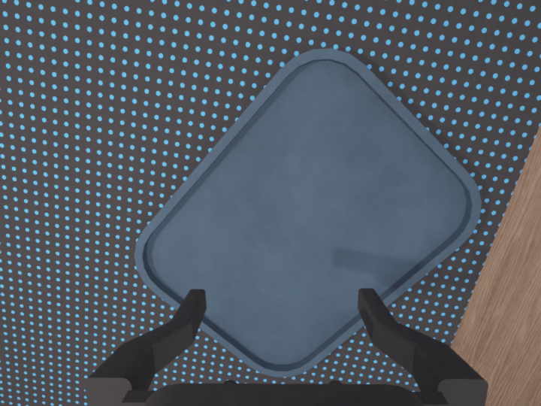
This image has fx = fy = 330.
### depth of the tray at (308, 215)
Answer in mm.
Roughly 266 mm

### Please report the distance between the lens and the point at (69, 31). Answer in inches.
Roughly 9.4 in

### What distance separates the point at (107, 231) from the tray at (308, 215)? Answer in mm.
Roughly 174 mm

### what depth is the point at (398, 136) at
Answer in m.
Roughly 0.245 m

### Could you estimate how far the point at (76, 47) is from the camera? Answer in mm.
Roughly 241 mm

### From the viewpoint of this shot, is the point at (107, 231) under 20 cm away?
Nope

